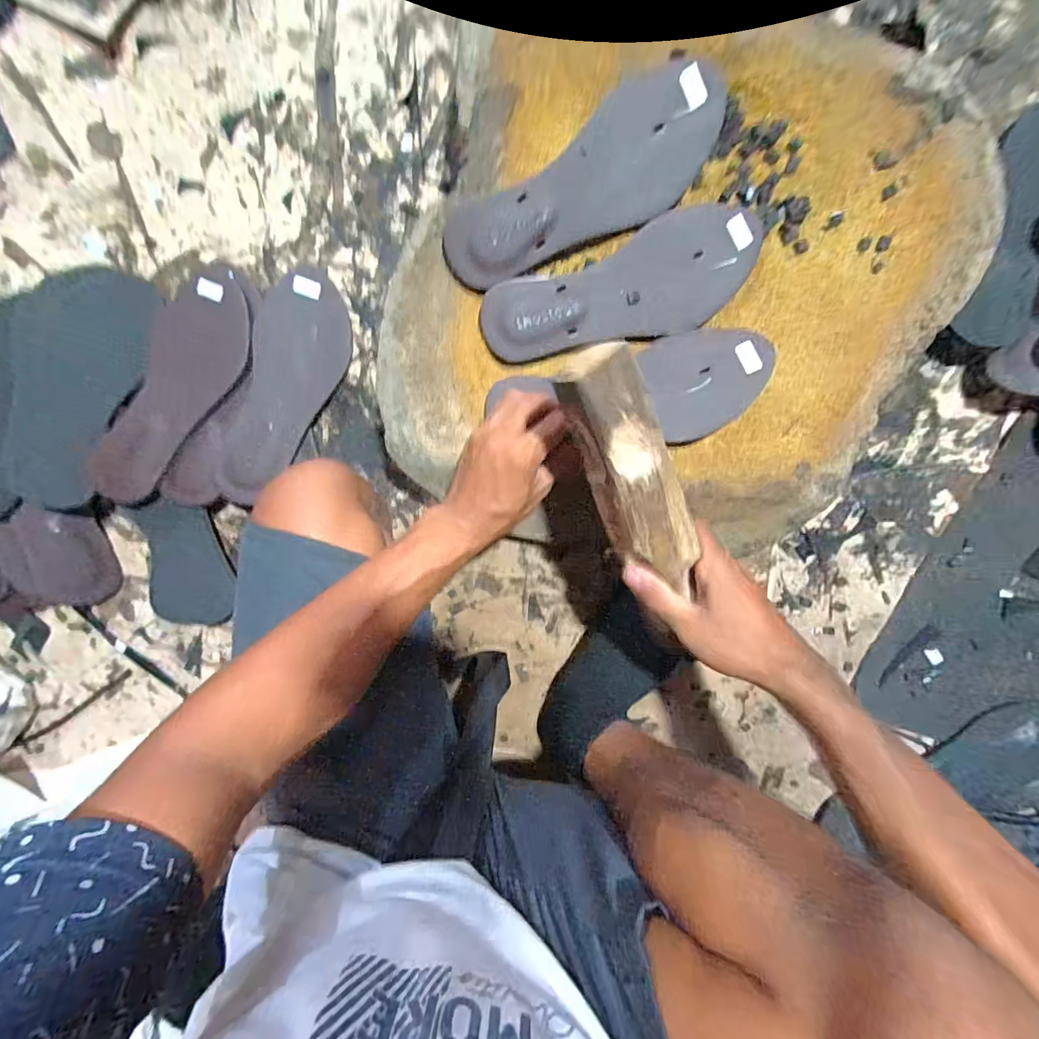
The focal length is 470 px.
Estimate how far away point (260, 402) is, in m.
0.473
